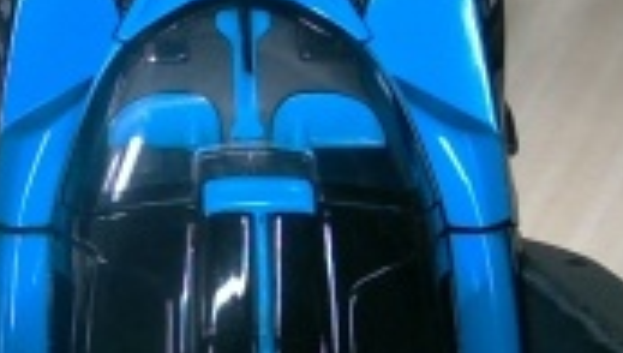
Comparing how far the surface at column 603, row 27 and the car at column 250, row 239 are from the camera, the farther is the surface at column 603, row 27.
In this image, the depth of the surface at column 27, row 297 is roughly 7.7cm.
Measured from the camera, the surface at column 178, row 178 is 8.1cm away.
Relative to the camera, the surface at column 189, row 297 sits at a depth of 7.3cm.
